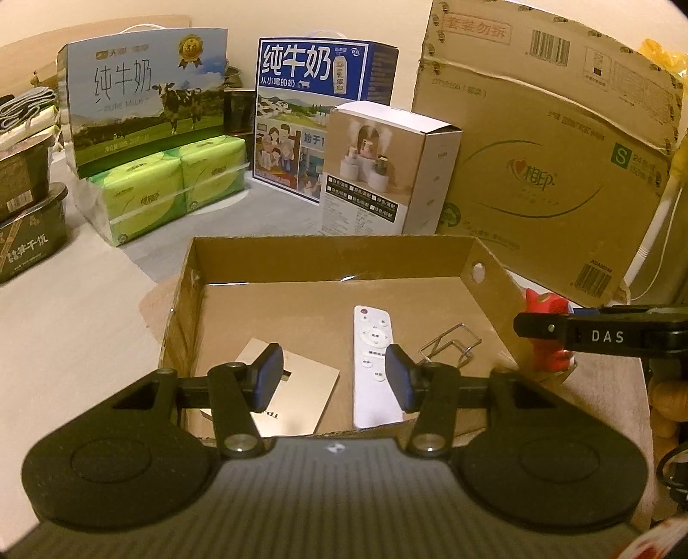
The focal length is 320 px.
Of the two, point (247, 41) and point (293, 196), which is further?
point (247, 41)

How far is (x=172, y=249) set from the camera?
0.39 metres

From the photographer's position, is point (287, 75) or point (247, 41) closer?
point (287, 75)

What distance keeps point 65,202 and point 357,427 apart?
0.50 m

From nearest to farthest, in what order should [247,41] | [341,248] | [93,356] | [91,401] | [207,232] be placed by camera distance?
[91,401]
[93,356]
[341,248]
[207,232]
[247,41]

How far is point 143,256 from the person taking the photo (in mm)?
369

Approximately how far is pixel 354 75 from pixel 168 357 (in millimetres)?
416

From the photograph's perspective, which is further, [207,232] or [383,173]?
[207,232]

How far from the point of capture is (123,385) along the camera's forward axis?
22.4 cm

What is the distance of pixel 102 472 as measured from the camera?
4.0 cm

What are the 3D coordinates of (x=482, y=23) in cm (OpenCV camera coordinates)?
(20.2, -34.2, 30.6)

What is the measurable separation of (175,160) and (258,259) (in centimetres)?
22.5

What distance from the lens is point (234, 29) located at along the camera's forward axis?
113.2cm

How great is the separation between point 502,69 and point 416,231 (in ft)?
0.86

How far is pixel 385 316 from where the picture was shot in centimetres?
32.4

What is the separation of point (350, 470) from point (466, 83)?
0.46m

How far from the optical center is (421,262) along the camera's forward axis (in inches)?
15.10

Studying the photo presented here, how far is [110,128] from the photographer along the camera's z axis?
33.5 cm

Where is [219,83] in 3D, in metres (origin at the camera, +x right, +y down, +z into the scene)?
(-0.197, -0.320, 0.448)

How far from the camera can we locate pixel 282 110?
48.8 centimetres

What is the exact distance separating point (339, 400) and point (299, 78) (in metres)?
0.46

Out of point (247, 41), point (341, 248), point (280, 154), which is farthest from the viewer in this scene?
point (247, 41)

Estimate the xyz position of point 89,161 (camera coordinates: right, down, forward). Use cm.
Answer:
(-34.6, -15.6, 33.1)
